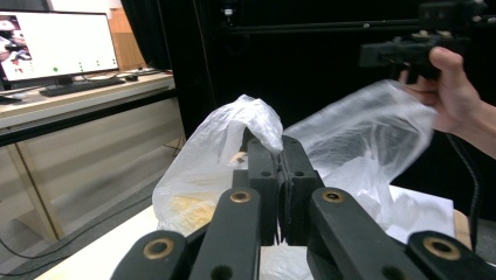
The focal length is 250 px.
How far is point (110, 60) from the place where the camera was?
5.693ft

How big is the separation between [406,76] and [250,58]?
1.322 metres

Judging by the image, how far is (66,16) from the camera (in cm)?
150.0

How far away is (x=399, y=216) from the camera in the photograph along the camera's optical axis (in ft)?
1.656

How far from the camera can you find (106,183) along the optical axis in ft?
6.428

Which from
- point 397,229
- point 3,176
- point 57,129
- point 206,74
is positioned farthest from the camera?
point 206,74

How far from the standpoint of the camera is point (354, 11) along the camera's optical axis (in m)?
1.174

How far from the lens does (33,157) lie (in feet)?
4.128

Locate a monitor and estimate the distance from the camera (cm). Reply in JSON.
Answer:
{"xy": [55, 45], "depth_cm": 149.4}

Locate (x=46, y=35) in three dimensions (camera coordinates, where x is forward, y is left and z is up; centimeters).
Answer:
(145.3, 116.6, 60.6)

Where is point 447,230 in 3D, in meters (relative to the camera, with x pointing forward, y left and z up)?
(0.459, -0.364, -0.165)

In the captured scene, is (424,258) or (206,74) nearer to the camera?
(424,258)

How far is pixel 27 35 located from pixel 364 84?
1826mm

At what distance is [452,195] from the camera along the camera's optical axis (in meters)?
1.278

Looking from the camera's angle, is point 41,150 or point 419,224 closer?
point 419,224

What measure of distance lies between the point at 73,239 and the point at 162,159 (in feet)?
3.343

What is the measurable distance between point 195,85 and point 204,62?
15.4cm

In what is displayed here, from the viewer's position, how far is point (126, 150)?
1737 millimetres
